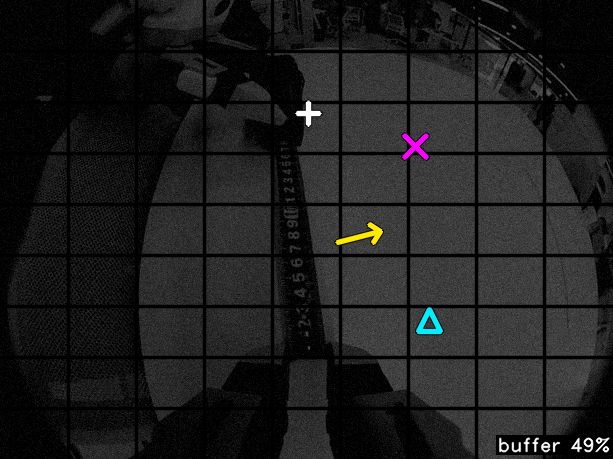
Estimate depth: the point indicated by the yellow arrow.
About 15.4 cm
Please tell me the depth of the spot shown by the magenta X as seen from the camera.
About 18.4 cm
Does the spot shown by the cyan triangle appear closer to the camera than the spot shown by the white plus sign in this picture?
Yes
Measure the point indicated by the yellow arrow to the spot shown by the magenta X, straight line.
About 12.0 cm
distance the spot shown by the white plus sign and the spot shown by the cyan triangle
About 24.4 cm
